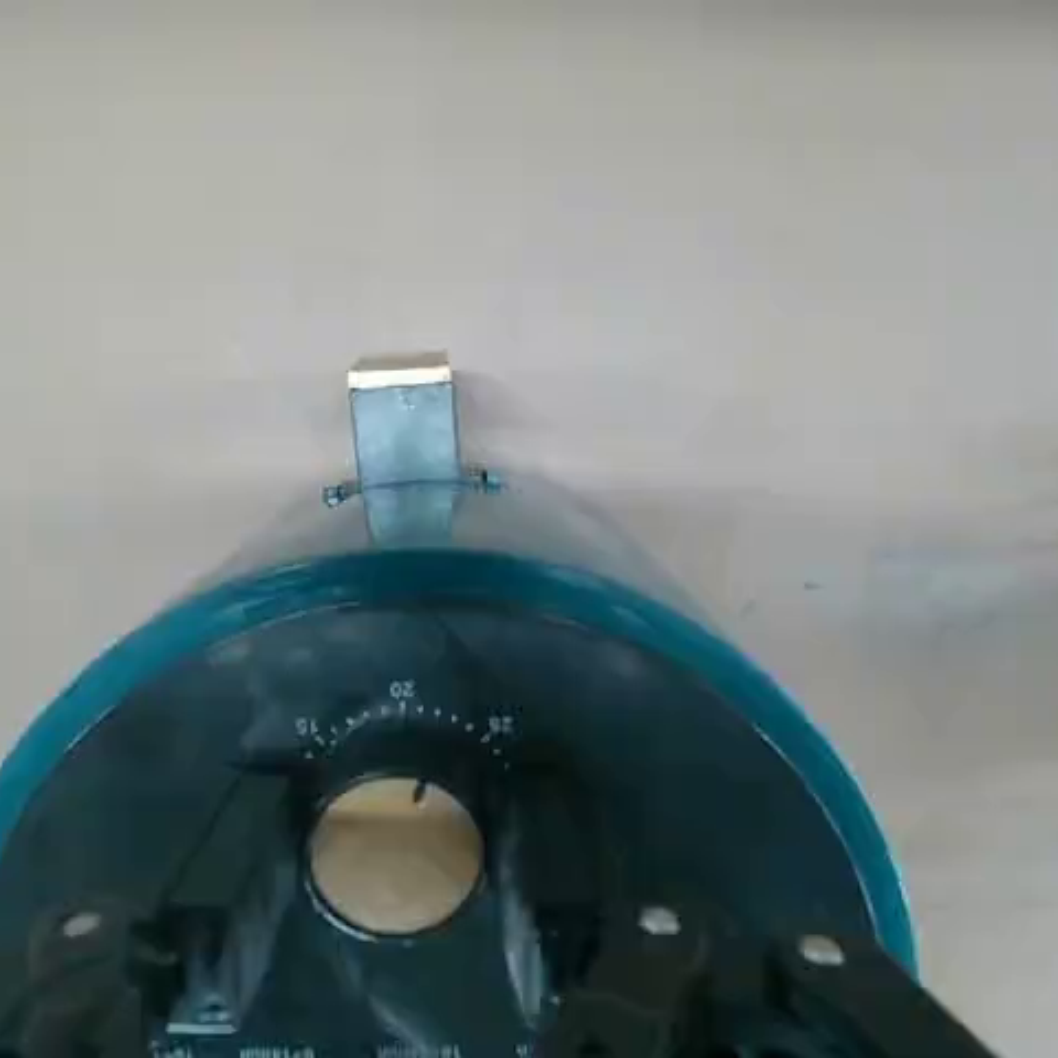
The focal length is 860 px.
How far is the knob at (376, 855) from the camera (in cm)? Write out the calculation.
Actual span ≈ 3.1 cm
Opposite edges: (309, 855), (483, 855)
Apparent span = 483 − 309 = 174 px
Depth = focal length × actual span / apparent span = 860 × 3.1 / 174 = 15.3 cm
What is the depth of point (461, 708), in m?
0.169
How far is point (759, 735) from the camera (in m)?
0.170
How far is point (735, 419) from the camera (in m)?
0.418
